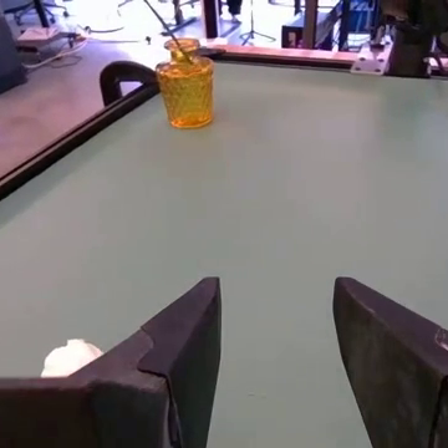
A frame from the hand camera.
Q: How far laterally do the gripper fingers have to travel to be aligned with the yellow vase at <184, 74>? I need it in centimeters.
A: 7.9 cm to the left, more or less.
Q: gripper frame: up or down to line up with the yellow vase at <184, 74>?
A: You'd move up.
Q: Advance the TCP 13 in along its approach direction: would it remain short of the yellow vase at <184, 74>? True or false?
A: True.
